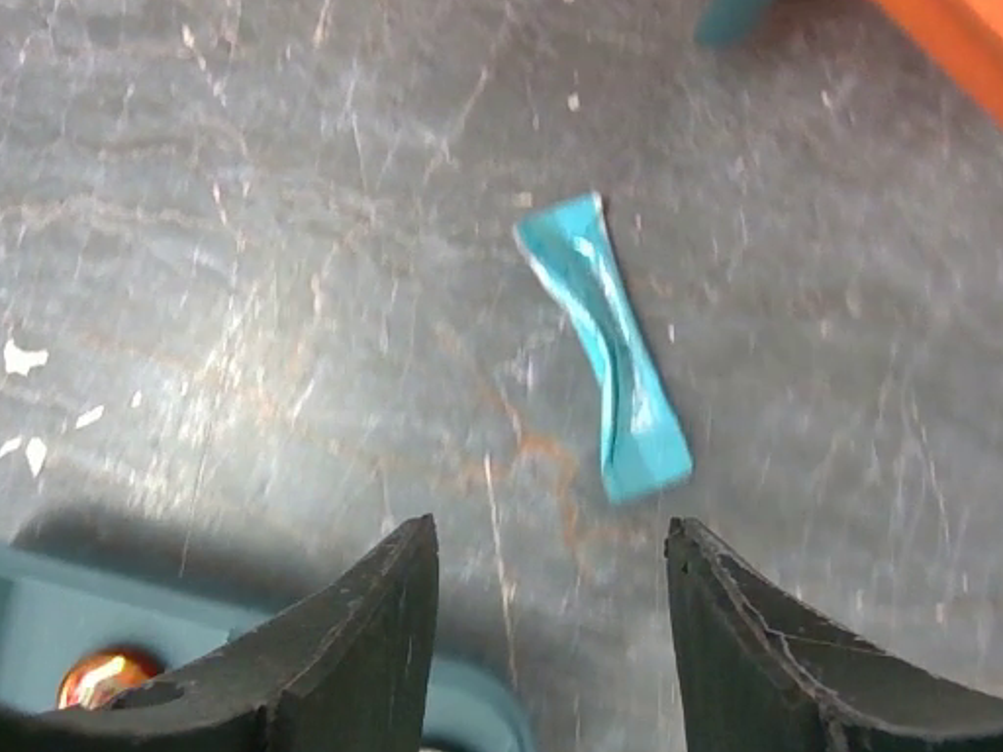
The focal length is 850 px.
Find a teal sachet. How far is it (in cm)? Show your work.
Position in the image: (606, 349)
Edges: (554, 203), (654, 490)
Size in the image = sqrt((654 - 554)**2 + (490 - 203)**2) = 304 px
Real size ~ 7.6 cm
Distance from the camera = focal length * real size / size in the image = 850 * 7.6 / 304 = 21.2 cm
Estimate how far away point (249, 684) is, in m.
0.08
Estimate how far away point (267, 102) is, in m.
0.21
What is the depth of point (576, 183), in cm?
21.4
